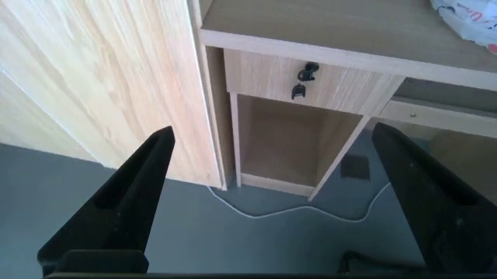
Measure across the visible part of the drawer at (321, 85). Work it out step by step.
True size ≈ 28.7 cm
Edge pixels: (226, 70), (390, 96)
Apparent size = √((390 − 226)² + (96 − 70)²) = 166 px
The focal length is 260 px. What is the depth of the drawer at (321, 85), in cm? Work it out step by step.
Depth = focal length × true size ÷ apparent size = 260 × 28.7 ÷ 166 = 45.0 cm
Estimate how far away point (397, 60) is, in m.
0.35
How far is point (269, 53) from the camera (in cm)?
38.2
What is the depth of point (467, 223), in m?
0.07
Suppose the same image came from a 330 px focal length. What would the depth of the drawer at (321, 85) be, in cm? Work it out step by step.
Depth = focal length × true size ÷ apparent size = 330 × 28.7 ÷ 166 = 57.1 cm
